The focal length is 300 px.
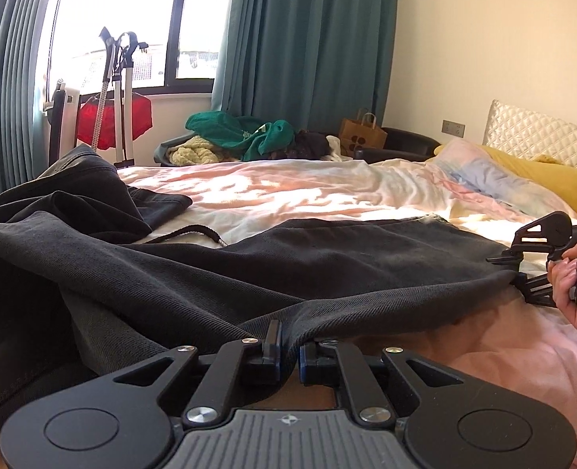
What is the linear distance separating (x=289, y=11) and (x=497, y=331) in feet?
6.452

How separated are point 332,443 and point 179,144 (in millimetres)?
1660

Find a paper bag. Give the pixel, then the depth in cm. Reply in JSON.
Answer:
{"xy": [362, 135], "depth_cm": 186.8}

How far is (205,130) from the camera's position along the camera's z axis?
1.505 meters

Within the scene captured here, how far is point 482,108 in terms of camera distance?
1.433m

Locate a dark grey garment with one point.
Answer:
(326,256)

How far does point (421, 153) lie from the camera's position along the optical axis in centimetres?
177.7

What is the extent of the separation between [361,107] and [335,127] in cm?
29.5

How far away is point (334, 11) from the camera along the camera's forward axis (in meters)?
1.582

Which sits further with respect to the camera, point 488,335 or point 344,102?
point 344,102

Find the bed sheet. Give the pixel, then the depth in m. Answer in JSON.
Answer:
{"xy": [287, 188], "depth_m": 0.611}

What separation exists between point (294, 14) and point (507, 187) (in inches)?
61.60

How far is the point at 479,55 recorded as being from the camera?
4.378 ft

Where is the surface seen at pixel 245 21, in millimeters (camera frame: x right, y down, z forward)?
(-251, -1276, 1407)

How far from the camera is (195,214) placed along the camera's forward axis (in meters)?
0.445

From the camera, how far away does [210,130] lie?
1507 mm

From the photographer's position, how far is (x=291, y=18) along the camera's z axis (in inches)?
58.82

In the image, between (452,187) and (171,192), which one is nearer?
(171,192)

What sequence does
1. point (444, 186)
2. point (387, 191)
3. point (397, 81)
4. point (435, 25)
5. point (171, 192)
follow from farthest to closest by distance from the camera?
point (397, 81) > point (435, 25) > point (444, 186) > point (387, 191) > point (171, 192)

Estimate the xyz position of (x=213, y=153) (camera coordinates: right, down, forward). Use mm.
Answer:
(-396, -431, 1490)
